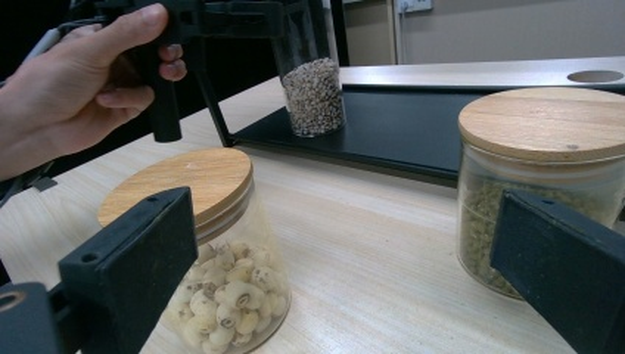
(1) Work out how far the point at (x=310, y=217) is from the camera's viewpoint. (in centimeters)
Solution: Close to 24.2 centimeters.
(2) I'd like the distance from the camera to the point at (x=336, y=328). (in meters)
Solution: Looks like 0.158 meters.
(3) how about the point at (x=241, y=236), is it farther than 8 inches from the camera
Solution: No
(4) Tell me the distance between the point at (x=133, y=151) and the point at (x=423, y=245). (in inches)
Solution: I'd say 16.9 inches.
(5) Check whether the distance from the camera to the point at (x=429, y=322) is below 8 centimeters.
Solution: No
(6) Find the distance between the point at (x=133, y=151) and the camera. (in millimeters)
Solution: Approximately 461 millimeters.
